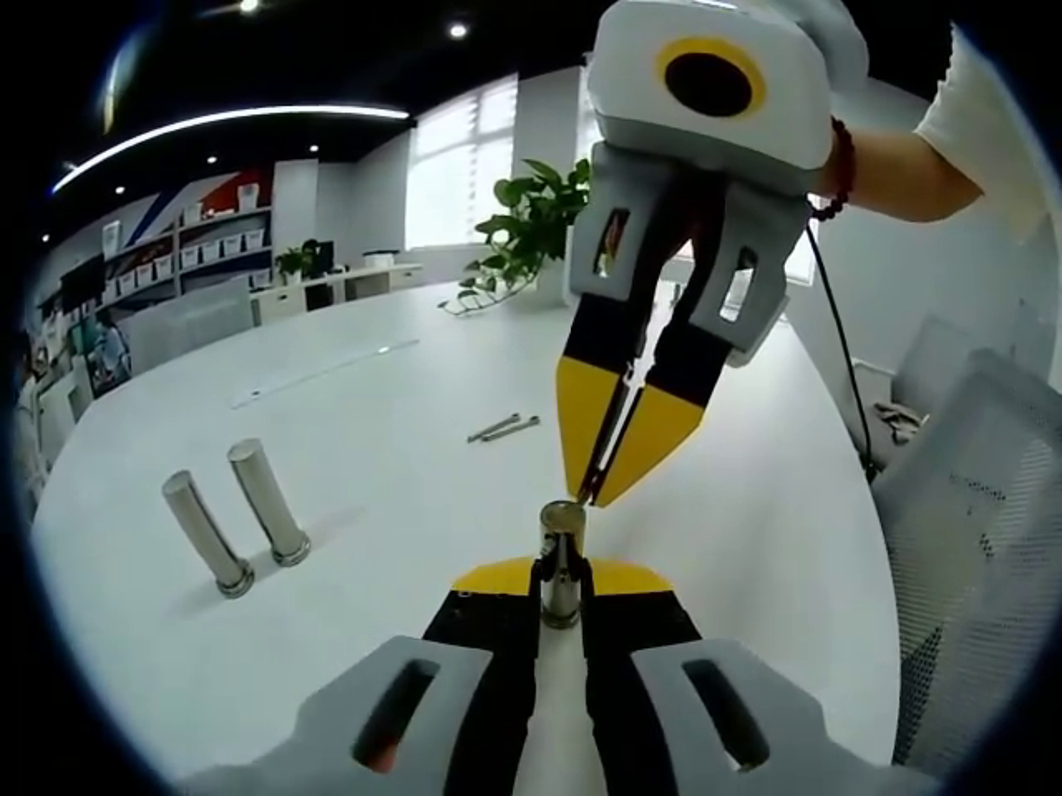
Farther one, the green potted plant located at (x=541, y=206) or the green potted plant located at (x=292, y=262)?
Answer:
the green potted plant located at (x=292, y=262)
